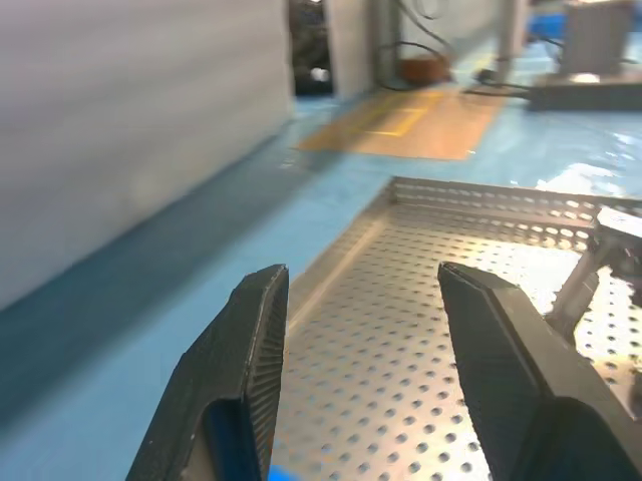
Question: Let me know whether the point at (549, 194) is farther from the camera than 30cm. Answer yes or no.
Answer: Yes.

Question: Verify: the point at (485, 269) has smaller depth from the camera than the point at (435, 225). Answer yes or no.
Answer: Yes.

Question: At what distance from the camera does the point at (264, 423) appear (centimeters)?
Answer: I'd say 7.2cm.

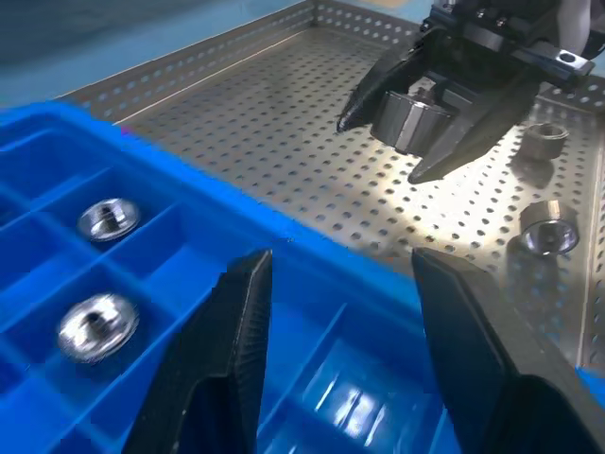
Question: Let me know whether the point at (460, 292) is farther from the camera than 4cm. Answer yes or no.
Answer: Yes.

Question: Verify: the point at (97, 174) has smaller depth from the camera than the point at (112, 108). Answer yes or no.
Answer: Yes.

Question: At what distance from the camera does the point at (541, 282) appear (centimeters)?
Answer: I'd say 25.3cm.

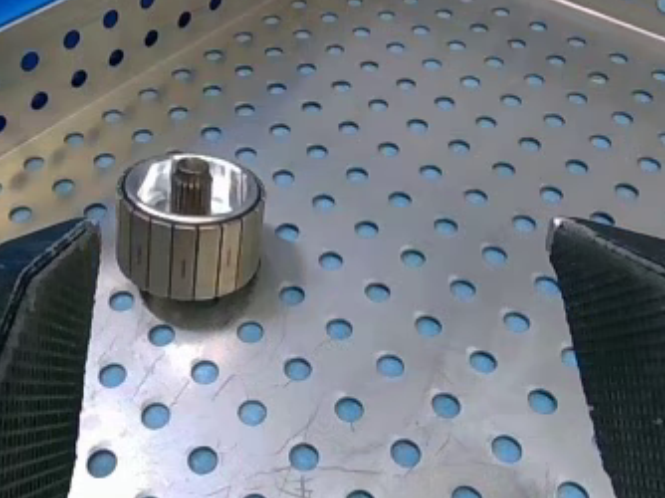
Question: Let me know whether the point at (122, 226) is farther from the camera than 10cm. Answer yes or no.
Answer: Yes.

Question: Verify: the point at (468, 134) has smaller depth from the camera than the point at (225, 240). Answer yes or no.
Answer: No.

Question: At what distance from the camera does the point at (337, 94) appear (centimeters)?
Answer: I'd say 25.3cm.

